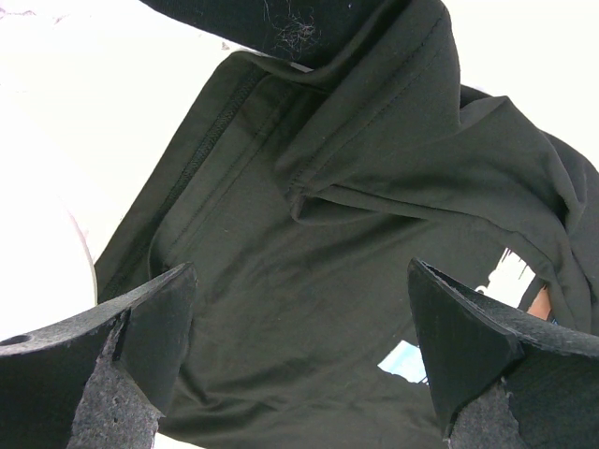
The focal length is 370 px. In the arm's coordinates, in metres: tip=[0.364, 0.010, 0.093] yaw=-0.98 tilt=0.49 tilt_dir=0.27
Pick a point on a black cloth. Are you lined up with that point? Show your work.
Black cloth: at (298, 184)
Spot straight below the gripper: (279, 202)
Offset right in the image: about 0.005 m
Offset up in the image: about 0.024 m
Image right, in the arm's axes = (cos(yaw), sin(yaw)) = (cos(-0.98), sin(-0.98)) = (0.557, -0.830)
Image up, in the arm's axes = (-sin(yaw), cos(yaw)) = (0.830, 0.557)
Move = offset right * image right + offset up * image up = 0.005 * (0.557, -0.830) + 0.024 * (0.830, 0.557) = (0.023, 0.009) m
Goal = tip + move = (0.364, 0.010) + (0.023, 0.009) = (0.387, 0.019) m
Length of the move = sqrt(0.023^2 + 0.009^2) = 0.025 m
Lined up (within 0.02 m)? 0.025 >= 0.02, so no
